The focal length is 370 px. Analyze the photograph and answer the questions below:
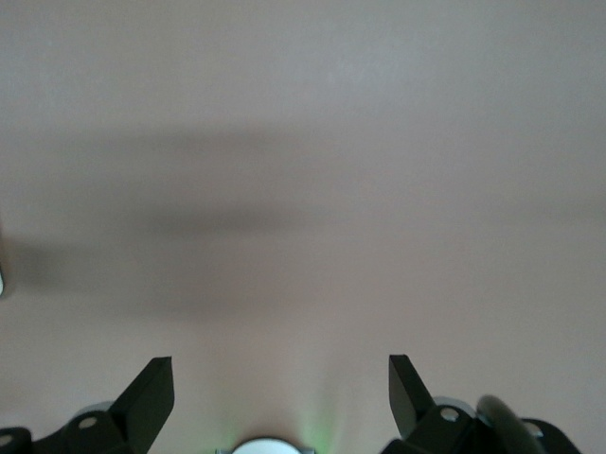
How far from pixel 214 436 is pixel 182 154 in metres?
0.51

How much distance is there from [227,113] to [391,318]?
397 millimetres

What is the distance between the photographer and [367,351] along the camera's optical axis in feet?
2.01

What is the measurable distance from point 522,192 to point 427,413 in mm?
510

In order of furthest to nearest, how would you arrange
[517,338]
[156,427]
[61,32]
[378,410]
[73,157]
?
[378,410] > [517,338] > [73,157] > [61,32] > [156,427]

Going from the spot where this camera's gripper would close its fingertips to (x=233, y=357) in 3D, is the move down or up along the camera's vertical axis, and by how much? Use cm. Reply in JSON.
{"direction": "down", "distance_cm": 15.5}

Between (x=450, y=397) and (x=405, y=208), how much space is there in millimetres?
374

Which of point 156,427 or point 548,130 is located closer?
point 156,427

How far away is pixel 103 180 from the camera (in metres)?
0.50

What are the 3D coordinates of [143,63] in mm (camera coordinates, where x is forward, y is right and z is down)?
(454, -202, -206)

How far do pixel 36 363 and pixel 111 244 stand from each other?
0.27 meters

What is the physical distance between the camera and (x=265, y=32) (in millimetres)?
446

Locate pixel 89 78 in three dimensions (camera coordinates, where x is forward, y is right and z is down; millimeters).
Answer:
(457, -272, -190)

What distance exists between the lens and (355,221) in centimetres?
53.3

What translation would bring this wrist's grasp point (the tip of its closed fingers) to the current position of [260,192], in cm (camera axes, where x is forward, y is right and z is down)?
(35.1, -5.2, -11.0)

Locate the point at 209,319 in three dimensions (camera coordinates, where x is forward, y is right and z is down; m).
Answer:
(0.582, -0.152, 0.144)

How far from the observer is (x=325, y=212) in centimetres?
52.7

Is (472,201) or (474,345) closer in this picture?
(472,201)

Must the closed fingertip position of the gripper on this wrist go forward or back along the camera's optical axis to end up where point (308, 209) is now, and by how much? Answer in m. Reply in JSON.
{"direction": "forward", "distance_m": 0.361}

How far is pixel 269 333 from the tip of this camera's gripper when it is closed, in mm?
447

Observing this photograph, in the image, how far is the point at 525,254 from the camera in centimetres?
56.0

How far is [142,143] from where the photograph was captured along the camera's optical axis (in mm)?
486

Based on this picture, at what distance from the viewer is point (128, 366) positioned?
609 mm

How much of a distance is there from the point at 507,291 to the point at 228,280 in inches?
17.40

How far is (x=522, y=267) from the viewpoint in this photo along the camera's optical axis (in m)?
0.57

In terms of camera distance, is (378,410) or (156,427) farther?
(378,410)

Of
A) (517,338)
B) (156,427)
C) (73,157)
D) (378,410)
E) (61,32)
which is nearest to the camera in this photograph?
(156,427)
